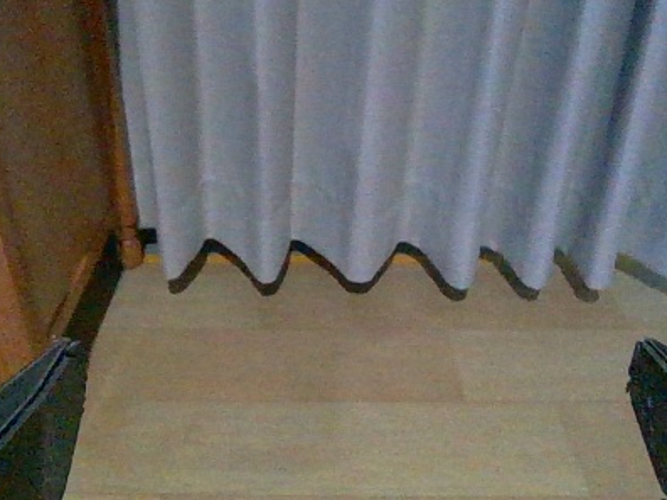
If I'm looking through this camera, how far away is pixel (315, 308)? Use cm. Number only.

94.4

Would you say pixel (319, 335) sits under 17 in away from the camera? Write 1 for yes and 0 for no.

0

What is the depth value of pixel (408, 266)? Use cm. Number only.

103.4

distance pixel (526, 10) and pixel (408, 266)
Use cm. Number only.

41.4

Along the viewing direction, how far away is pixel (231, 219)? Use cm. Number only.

94.5

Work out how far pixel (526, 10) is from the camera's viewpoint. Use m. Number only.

0.772

